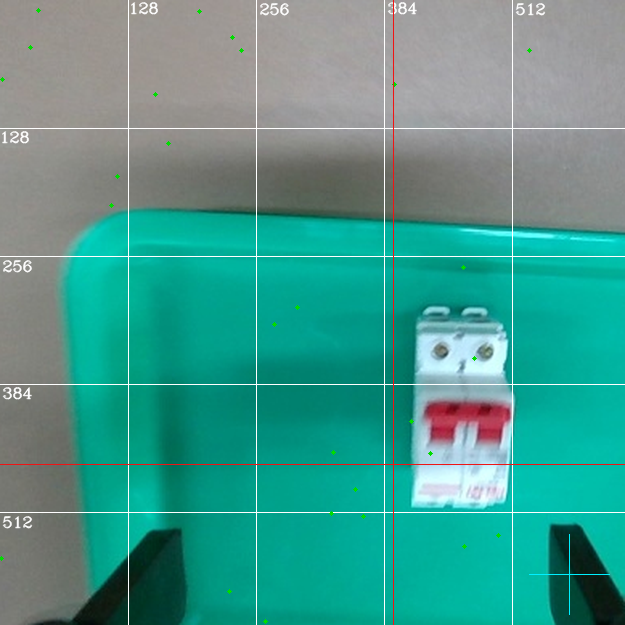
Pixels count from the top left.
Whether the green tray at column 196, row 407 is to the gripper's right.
no
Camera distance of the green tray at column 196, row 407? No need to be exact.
0.30 m
